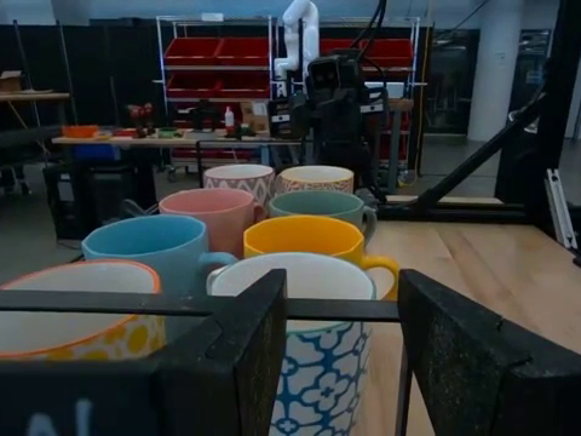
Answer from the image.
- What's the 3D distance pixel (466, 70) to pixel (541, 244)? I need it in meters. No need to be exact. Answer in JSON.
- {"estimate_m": 4.73}
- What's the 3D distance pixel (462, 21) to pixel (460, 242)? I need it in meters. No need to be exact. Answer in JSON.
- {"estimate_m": 4.78}
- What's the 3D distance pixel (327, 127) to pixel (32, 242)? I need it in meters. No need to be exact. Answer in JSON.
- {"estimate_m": 3.26}
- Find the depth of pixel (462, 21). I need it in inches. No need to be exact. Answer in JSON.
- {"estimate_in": 175}
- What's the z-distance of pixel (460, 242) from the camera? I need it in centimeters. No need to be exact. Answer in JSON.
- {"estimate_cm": 64}
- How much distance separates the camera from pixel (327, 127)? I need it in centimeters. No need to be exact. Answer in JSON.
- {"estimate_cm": 57}
